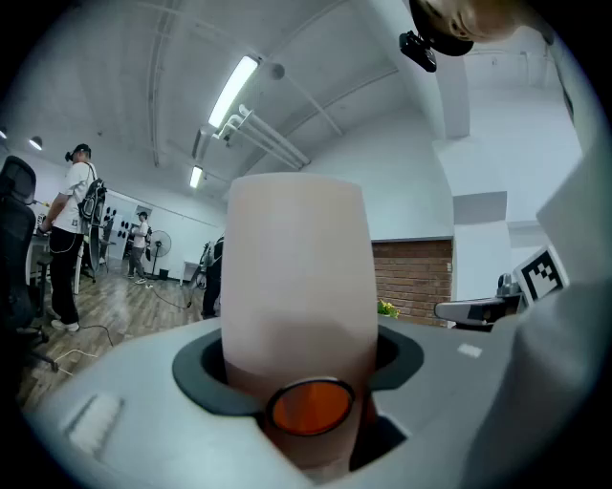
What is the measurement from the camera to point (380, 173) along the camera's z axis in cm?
133.0

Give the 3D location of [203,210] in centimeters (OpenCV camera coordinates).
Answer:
(-354.5, -112.7, 440.0)

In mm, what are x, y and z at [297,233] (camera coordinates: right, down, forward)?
(-3, -4, 59)

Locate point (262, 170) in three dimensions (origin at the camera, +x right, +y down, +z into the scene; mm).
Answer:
(-963, -1667, 3052)

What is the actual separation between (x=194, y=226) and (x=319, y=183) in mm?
5659

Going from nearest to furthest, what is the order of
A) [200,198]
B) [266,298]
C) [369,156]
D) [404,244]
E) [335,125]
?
[266,298] → [404,244] → [369,156] → [335,125] → [200,198]

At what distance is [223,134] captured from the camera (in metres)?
1.707

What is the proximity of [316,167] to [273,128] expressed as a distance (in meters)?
1.148

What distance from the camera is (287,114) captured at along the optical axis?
186.4 centimetres

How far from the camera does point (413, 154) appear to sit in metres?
1.099

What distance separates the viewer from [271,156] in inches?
101.69

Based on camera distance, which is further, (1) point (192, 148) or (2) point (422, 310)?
(1) point (192, 148)

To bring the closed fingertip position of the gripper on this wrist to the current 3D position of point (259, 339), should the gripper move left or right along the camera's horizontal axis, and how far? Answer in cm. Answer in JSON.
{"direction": "left", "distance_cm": 2.7}

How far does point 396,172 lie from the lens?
1204 millimetres

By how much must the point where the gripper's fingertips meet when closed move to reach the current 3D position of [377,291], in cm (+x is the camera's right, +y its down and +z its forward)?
(65.6, 39.6, 108.6)

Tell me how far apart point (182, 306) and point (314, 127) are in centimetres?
412.6

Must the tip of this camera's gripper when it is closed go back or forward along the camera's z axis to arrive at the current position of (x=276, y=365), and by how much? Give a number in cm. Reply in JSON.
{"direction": "back", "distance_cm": 5.7}

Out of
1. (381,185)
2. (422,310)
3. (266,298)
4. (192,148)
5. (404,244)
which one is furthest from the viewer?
(192,148)

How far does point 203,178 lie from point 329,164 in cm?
355.9

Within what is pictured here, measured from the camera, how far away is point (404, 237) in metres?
1.038

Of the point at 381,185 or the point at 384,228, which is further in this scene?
the point at 381,185

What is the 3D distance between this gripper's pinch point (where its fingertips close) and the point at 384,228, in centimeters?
128.7

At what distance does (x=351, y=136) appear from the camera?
1.743 meters

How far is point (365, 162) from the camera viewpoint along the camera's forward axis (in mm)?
1482

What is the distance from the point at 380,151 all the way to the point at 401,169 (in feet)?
1.299

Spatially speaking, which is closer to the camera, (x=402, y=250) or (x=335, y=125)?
(x=402, y=250)

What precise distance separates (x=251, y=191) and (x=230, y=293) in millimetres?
51
